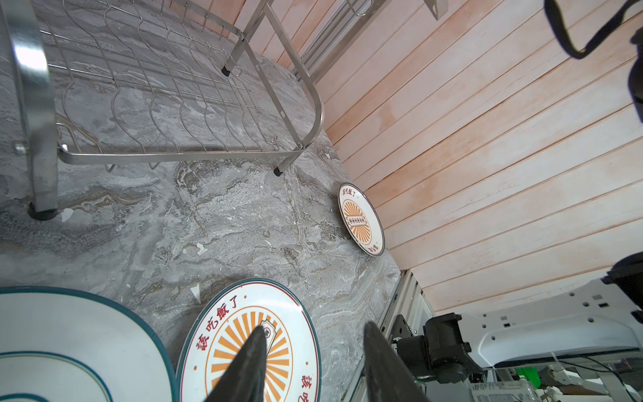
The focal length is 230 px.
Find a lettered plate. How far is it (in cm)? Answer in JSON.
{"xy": [360, 218], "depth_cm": 60.5}
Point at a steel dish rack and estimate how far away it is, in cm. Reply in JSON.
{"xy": [130, 53], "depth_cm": 31.7}
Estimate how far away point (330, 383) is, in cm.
31.7
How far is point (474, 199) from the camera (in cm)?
60.9
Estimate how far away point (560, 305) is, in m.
0.306
